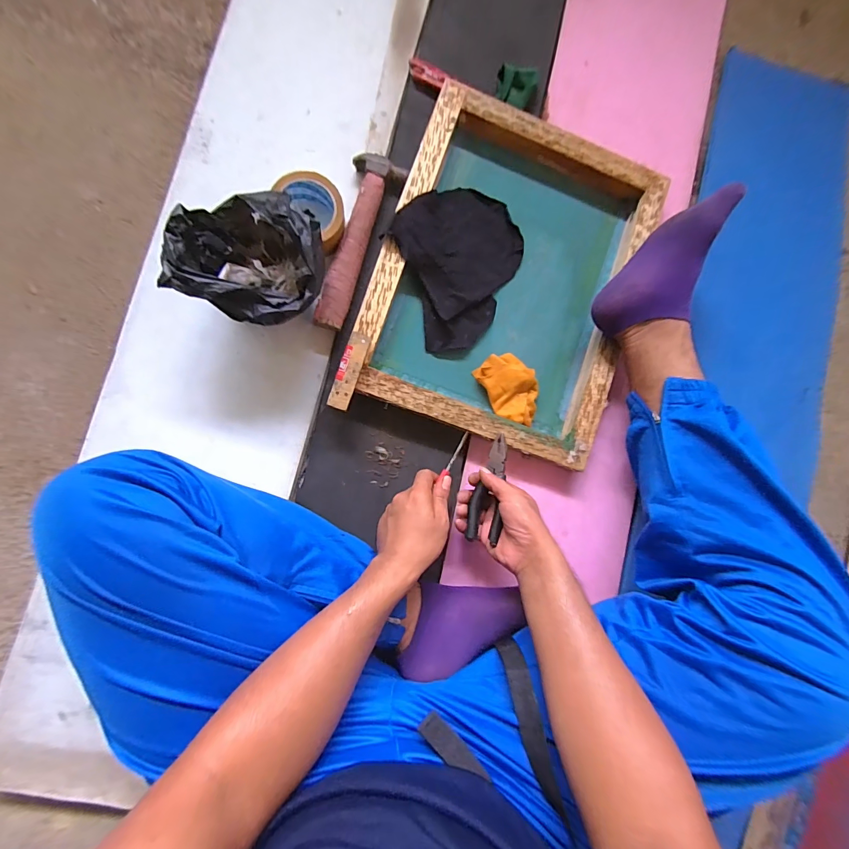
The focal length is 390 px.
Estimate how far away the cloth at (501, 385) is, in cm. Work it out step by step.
Edges: (508, 353), (508, 420)
Real span across the view: about 10.0 cm
Apparent span = 420 - 353 = 67 px
Depth = focal length * real span / apparent span = 390 * 10.0 / 67 = 58.2 cm
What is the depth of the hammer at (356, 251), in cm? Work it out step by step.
Edges: (386, 158), (316, 323)
Real span across the view: about 25.8 cm
Apparent span = sqrt((386 - 316)^2 + (323 - 158)^2) = 179 px
Depth = focal length * real span / apparent span = 390 * 25.8 / 179 = 56.2 cm
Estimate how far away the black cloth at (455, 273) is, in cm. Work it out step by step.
Edges: (455, 188), (454, 358)
Real span across the view: about 25.0 cm
Apparent span = sqrt((455 - 454)^2 + (358 - 188)^2) = 170 px
Depth = focal length * real span / apparent span = 390 * 25.0 / 170 = 57.4 cm
